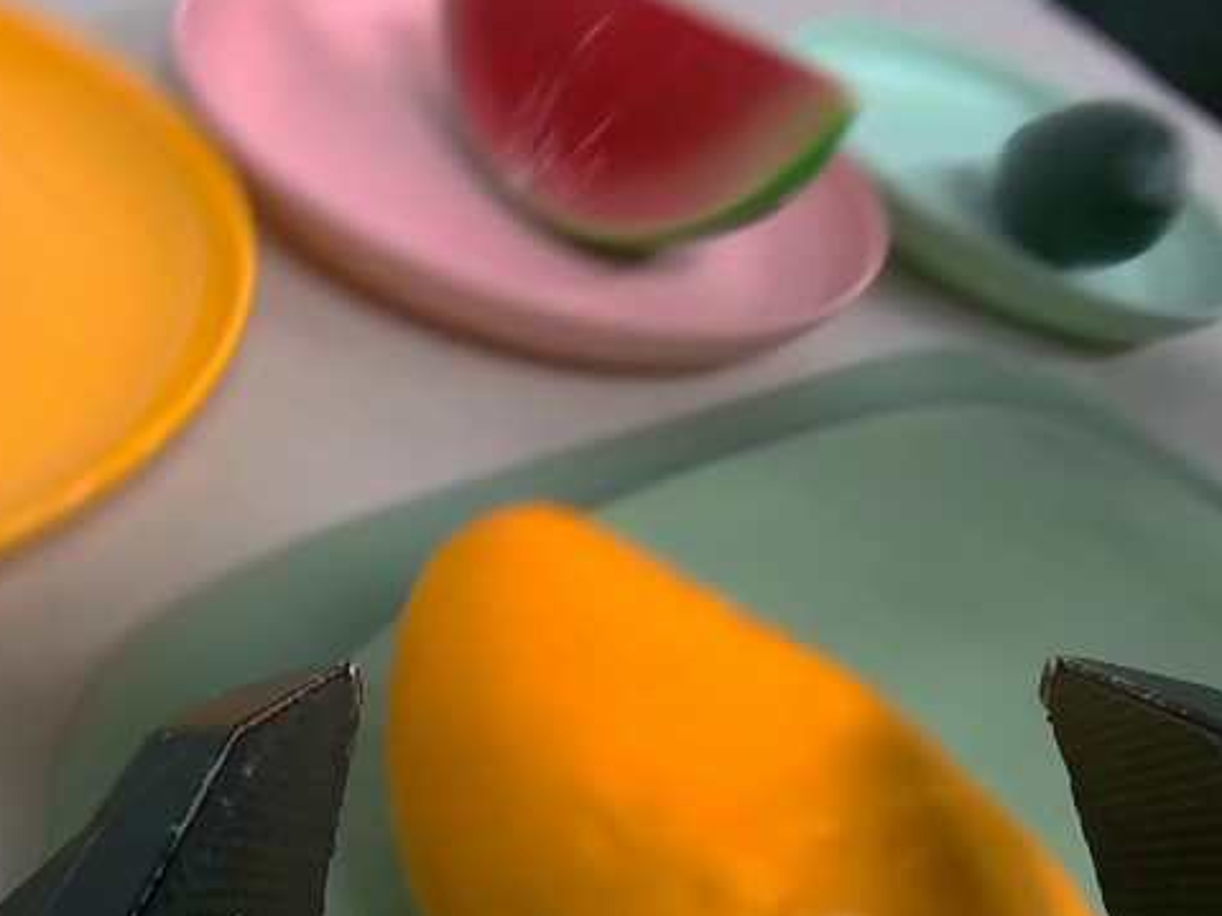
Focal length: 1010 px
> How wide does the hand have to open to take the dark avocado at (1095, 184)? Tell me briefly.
Around 2.5 inches across.
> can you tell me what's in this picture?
a gripper is reaching over a green dish with a big orange-yellow fruit on it, with a watermelon slice on a pink plate, a dark round object on a mint plate and a yellow-orange plate nearby.
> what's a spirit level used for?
it's used to check whether a surface is perfectly horizontal or vertical.
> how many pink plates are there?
just one
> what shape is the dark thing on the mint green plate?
roundish, like a ball
